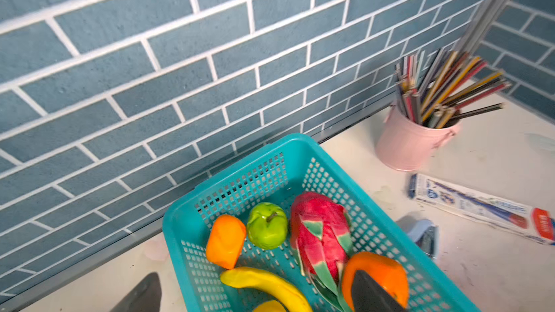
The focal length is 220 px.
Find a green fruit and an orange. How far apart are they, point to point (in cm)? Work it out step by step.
Green fruit: at (268, 219), depth ≈ 34.8 cm
Orange: at (228, 232), depth ≈ 33.9 cm
Gap across the image ≈ 6.3 cm
Depth gap = 34.8 − 33.9 = 0.9 cm
Straight-line distance = √(gap across the image² + depth gap²) = √(6.3² + 0.9²) = 6.4 cm
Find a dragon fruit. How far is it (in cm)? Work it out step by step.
Pixel: (319, 239)
Edges: (291, 245), (352, 245)
Apparent size = 352 − 291 = 61 px
True size ≈ 8.3 cm
Distance = focal length × true size / apparent size = 220 × 8.3 / 61 = 29.9 cm
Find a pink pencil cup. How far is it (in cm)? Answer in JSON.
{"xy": [408, 143], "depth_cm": 38.3}
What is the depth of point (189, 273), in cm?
28.9
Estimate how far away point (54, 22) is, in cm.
19.3
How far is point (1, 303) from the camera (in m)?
0.399
